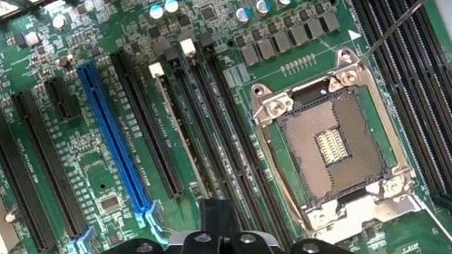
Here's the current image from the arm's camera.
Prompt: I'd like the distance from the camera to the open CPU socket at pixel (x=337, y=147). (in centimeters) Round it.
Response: around 21 centimeters

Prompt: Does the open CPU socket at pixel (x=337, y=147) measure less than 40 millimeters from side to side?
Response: no

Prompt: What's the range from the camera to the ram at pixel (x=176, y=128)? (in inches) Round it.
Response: around 8 inches

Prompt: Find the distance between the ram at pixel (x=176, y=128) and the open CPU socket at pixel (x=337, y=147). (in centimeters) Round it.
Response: around 10 centimeters

